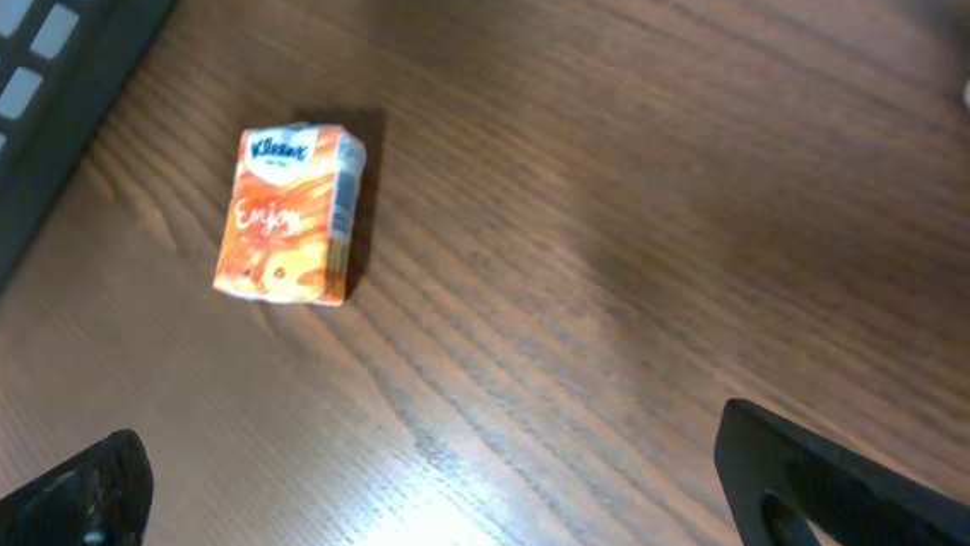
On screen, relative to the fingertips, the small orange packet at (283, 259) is higher.
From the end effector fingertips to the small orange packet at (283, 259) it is 14.8 centimeters.
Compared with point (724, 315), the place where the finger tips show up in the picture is lower.
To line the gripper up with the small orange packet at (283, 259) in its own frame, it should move 5.6 centimeters left and 2.2 centimeters down.
